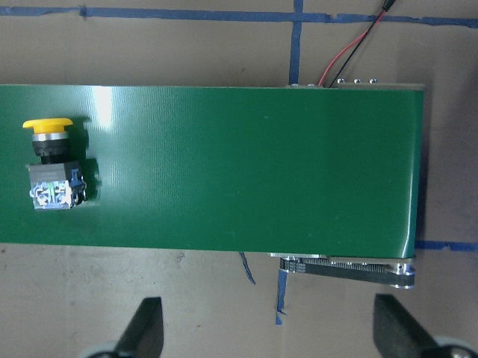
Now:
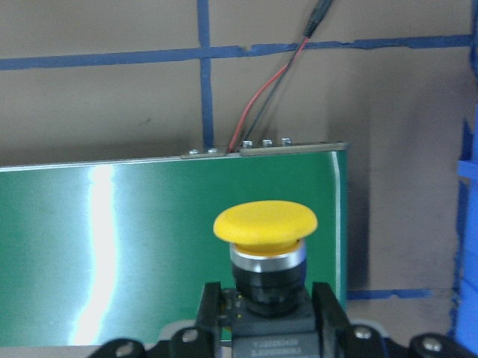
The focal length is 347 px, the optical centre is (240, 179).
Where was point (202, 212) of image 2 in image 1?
[298, 133]
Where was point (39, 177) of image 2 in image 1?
[164, 92]
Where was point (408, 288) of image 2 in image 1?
[459, 240]
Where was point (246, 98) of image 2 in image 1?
[328, 58]
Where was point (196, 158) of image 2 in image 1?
[299, 88]
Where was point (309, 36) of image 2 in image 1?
[387, 10]
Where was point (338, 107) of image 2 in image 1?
[407, 71]
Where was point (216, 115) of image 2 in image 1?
[302, 70]
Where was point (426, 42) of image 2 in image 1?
out of view
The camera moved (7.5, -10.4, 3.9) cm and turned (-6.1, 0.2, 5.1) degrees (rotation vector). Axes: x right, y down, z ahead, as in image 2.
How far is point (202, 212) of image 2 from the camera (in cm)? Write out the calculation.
Same point in image 1: (298, 133)
Lens distortion: small
Without the rotation = (298, 133) rotated by (6.1, -0.2, -5.1) degrees = (292, 90)
Shift in y = 90 - 212 = -122 px
Pixels from centre = 90 - 179 = -89 px
Depth = (focal length * move down - pixels from centre * move ahead) / shift = (347 * (-10.4) - (-89) * 3.9) / (-122) = (-3608.8 - (-347.1)) / (-122) = -3261.7 / (-122) = 26.7 cm
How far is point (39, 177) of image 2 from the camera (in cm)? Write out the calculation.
Same point in image 1: (164, 92)
Lens distortion: small
Without the rotation = (164, 92) rotated by (6.1, -0.2, -5.1) degrees = (151, 59)
Shift in y = 59 - 177 = -118 px
Pixels from centre = 59 - 179 = -120 px
Depth = (focal length * move down - pixels from centre * move ahead) / shift = (347 * (-10.4) - (-120) * 3.9) / (-118) = (-3608.8 - (-468)) / (-118) = -3140.8 / (-118) = 26.6 cm
